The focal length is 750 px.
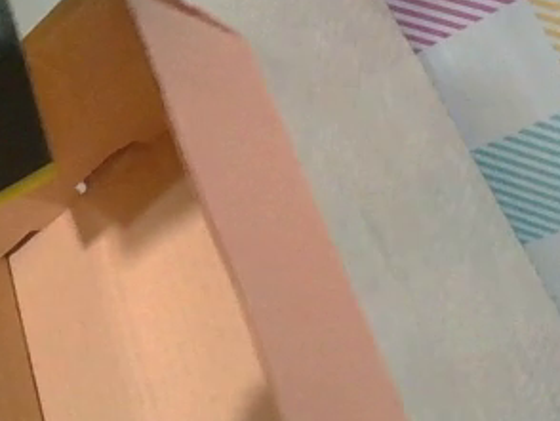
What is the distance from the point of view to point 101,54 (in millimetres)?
163

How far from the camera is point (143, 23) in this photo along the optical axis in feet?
0.479

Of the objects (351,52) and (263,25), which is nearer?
(263,25)

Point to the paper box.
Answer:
[231, 258]

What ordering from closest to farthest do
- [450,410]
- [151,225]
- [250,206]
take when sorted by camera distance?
[250,206]
[151,225]
[450,410]

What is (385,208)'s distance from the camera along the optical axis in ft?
1.394

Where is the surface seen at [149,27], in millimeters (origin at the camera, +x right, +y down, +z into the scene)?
(-26, -36, 147)

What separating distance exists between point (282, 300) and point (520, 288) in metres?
0.447

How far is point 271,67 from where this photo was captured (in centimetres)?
37.8

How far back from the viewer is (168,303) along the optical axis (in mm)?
181

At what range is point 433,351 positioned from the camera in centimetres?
41.0

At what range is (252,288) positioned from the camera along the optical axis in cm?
12.8

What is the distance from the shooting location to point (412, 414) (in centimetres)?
37.1

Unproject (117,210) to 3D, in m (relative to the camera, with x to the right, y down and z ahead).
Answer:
(-0.043, 0.000, 0.194)

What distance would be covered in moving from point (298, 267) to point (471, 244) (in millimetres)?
377

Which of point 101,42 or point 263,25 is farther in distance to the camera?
point 263,25

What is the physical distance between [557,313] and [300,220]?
1.582ft

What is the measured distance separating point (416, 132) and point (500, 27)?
116 millimetres
